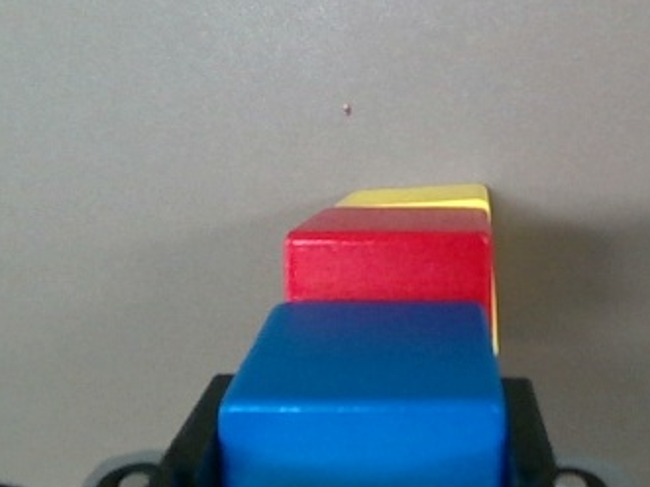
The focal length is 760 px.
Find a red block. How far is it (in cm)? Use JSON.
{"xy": [389, 258], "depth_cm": 17.6}
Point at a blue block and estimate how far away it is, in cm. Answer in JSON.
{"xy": [362, 446], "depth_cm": 12.6}
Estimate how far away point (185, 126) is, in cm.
28.3
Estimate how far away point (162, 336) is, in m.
0.29
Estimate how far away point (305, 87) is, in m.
0.28
